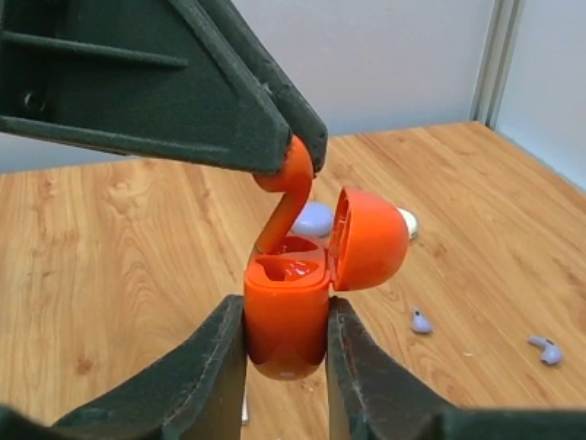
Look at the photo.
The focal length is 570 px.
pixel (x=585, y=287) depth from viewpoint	21.0 inches
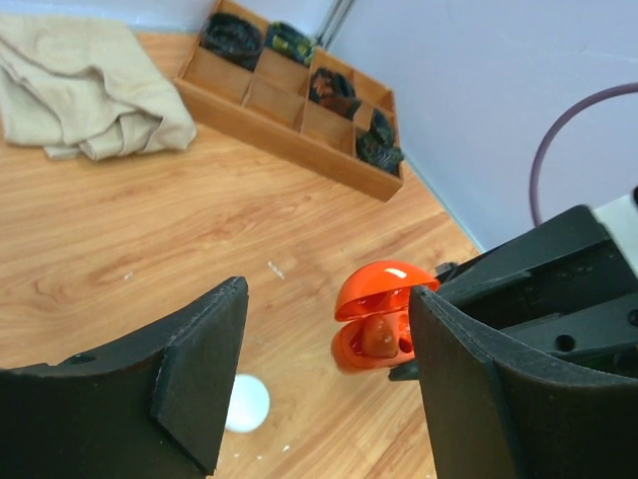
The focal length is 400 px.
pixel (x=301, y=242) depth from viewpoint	19.9 inches
